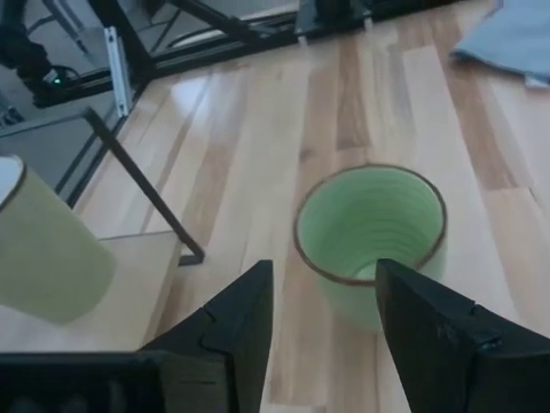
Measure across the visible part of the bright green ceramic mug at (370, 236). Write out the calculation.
True span ≈ 8.8 cm
Edge pixels: (318, 283), (431, 183)
Apparent span = √((431 − 318)² + (283 − 183)²) = 151 px
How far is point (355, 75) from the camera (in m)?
0.51
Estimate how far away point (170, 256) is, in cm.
32.6
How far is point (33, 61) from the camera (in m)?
0.68
